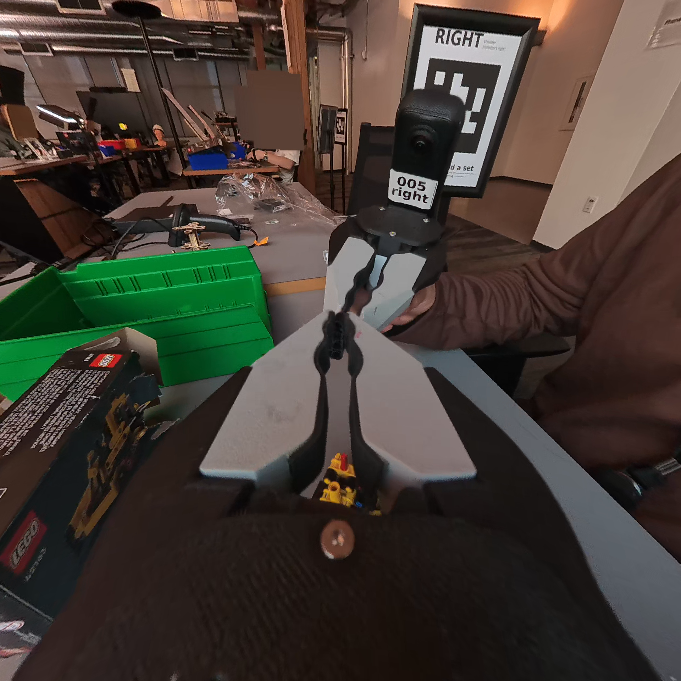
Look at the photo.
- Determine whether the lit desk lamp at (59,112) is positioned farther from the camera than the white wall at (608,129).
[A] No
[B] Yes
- B
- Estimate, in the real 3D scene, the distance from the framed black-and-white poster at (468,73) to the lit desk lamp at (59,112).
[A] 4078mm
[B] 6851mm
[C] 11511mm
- A
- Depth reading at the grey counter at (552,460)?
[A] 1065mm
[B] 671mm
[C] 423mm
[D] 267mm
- D
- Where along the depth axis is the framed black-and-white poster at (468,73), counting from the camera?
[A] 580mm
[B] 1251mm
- A
